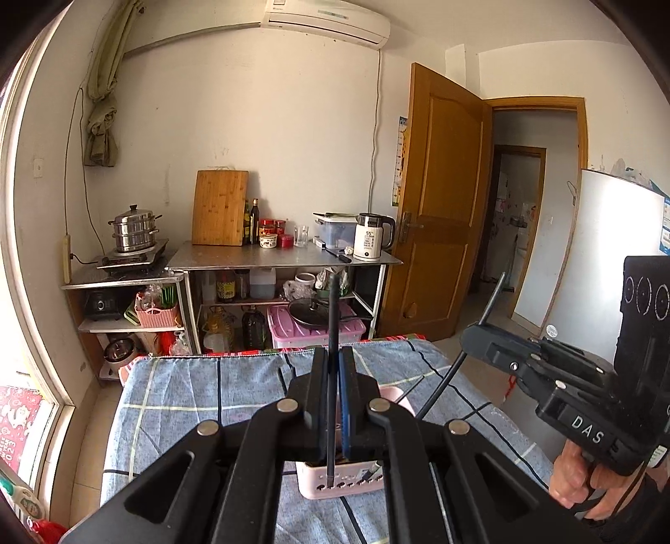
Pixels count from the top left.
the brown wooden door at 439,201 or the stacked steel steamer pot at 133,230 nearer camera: the stacked steel steamer pot
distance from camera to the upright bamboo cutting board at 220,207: 130cm
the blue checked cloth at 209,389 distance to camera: 44cm
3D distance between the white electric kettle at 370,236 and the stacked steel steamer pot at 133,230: 118cm
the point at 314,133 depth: 136cm
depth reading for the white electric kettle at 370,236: 126cm
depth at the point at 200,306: 133cm
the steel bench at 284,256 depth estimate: 129cm
